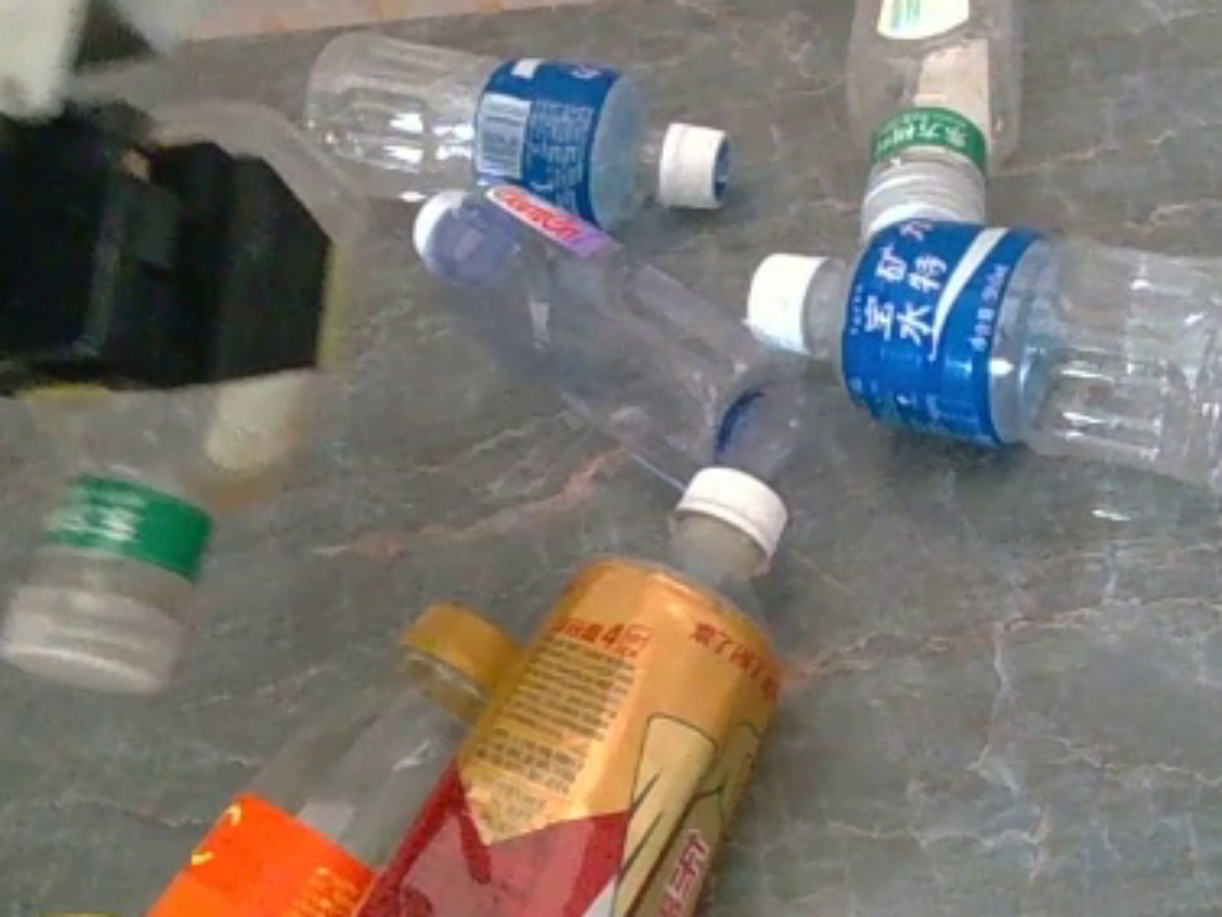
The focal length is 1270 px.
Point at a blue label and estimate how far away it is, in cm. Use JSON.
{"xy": [934, 278], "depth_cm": 35.6}
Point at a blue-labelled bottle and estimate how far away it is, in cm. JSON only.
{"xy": [983, 336], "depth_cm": 34.9}
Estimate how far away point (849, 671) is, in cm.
36.5
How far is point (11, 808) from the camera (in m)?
0.42
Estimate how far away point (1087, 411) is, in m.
0.35
